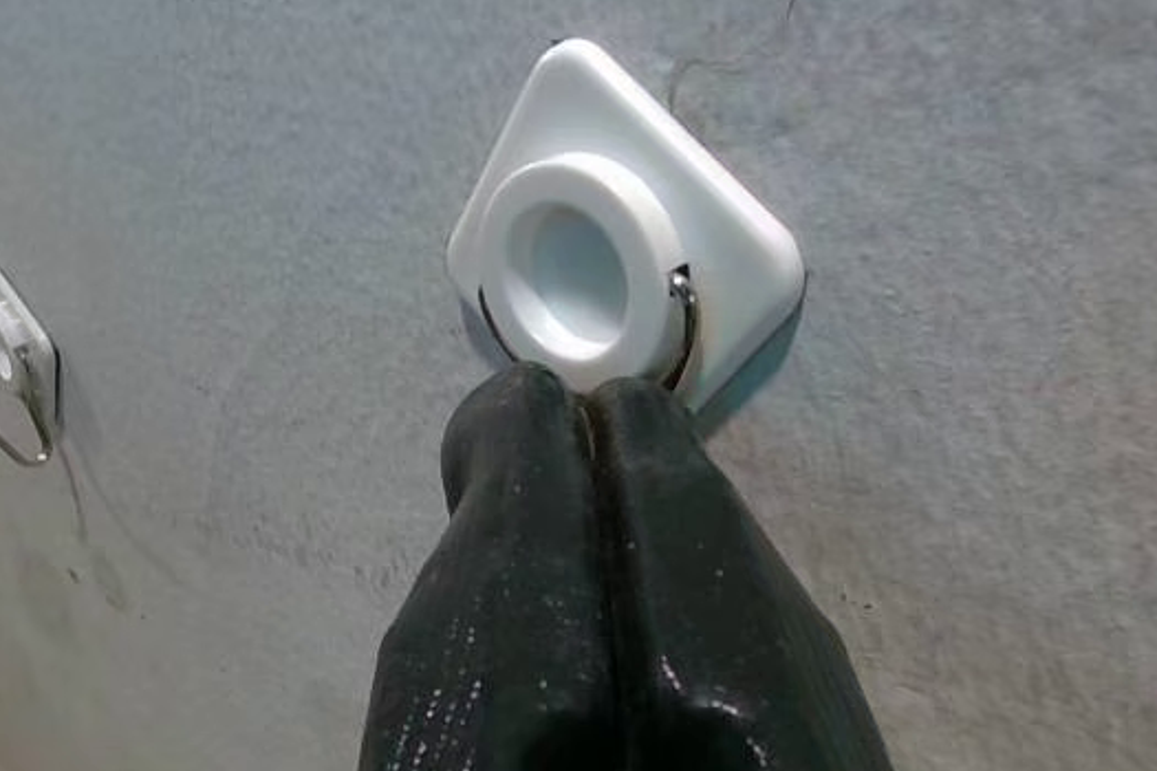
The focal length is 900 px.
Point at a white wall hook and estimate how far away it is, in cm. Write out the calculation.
Position in the image: (609, 252)
Edge pixels: (497, 144), (733, 372)
Apparent size = √((733 − 497)² + (372 − 144)²) = 328 px
Actual size ≈ 4.9 cm
Distance = focal length × actual size / apparent size = 900 × 4.9 / 328 = 13.4 cm
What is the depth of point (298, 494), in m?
0.232
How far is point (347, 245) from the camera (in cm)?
17.8
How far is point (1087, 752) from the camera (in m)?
0.112
